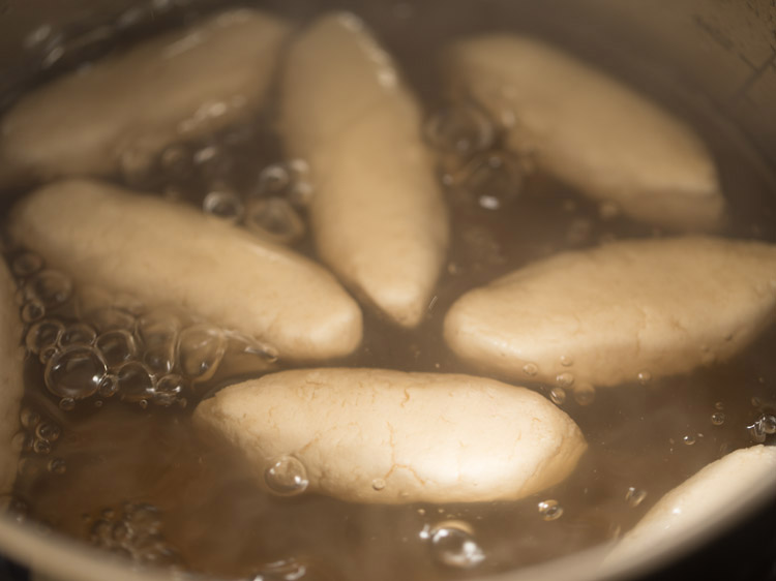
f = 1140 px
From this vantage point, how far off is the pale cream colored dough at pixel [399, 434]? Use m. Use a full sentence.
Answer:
The distance between the lens and the pale cream colored dough at pixel [399, 434] is 0.314 meters.
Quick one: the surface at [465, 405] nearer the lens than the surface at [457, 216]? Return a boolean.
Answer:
True
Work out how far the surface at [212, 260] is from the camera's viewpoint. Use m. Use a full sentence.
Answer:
The distance between the lens and the surface at [212, 260] is 0.351 meters.
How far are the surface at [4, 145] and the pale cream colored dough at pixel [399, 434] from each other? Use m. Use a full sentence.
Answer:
distance from the surface at [4, 145] to the pale cream colored dough at pixel [399, 434] is roughly 0.177 meters
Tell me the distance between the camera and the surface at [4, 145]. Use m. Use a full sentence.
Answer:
By my estimate, the surface at [4, 145] is 0.388 meters from the camera.
